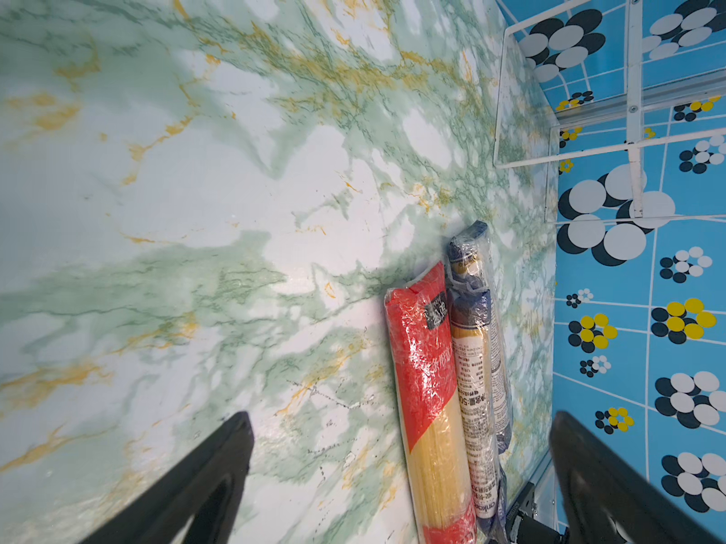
### How far off is point x=245, y=62 from whoever took this picture (inches)? No need to be exact. Leave out the unit.
7

### What's the z-distance of point x=586, y=281 from the camera (inches)? No need to be exact. Leave out the unit.
26

### Which is nearer to us in this shot, point x=196, y=130 or point x=480, y=221?
point x=196, y=130

### When you look at this picture and think about how far things are from the camera, which would you say is nearer, point x=569, y=124 or point x=118, y=258?
point x=118, y=258

